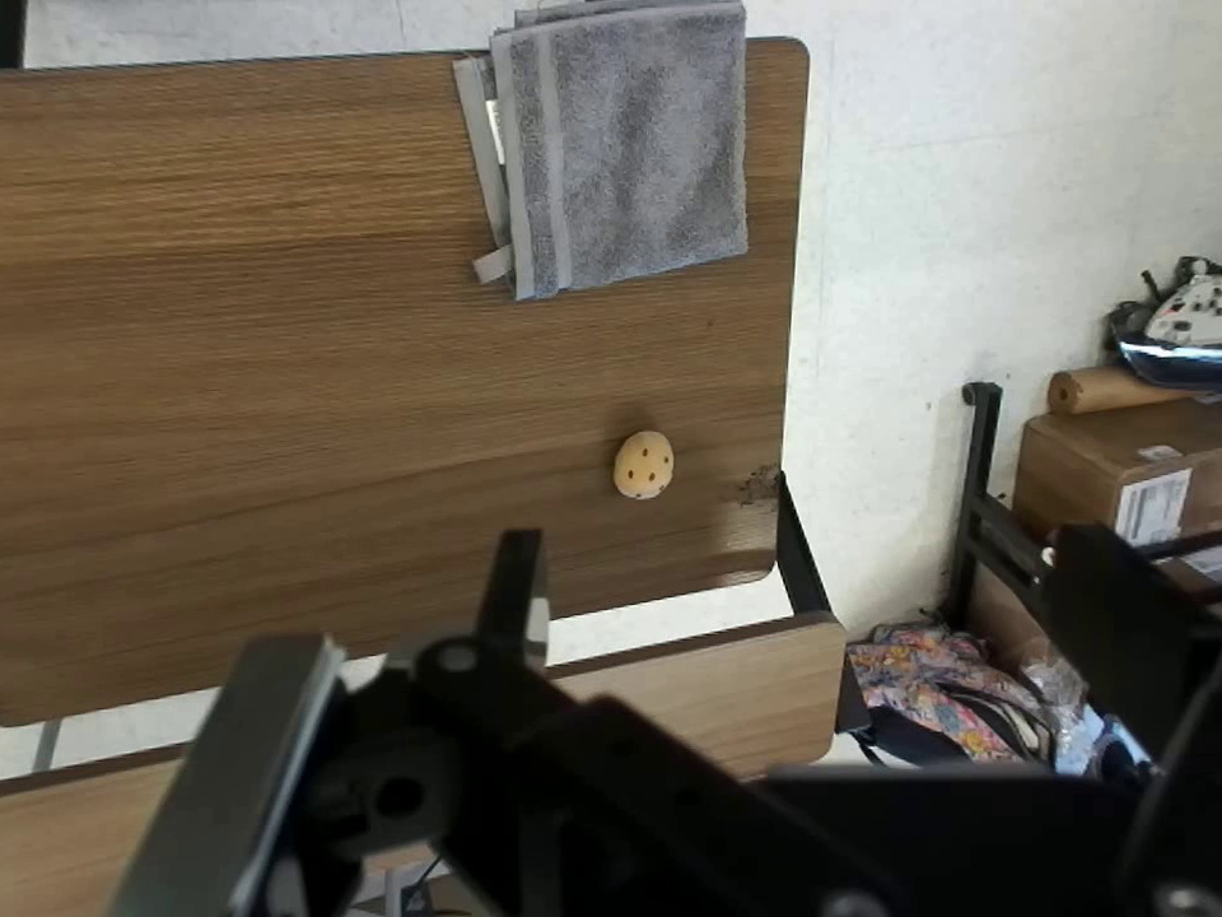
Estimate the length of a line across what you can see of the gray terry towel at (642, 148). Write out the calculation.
Physical size ≈ 16.1 cm
Opposite edges: (506, 157), (743, 142)
Size in pixels = √((743 - 506)² + (157 - 142)²) = 237 px
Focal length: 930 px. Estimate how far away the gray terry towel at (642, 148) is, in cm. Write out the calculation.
Distance = focal length × physical size / size in pixels = 930 × 16.1 / 237 = 63.2 cm
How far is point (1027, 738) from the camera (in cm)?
148.4
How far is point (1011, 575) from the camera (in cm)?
152.6
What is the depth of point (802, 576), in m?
0.76
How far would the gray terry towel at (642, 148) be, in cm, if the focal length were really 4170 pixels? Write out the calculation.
Distance = focal length × physical size / size in pixels = 4170 × 16.1 / 237 = 283.3 cm
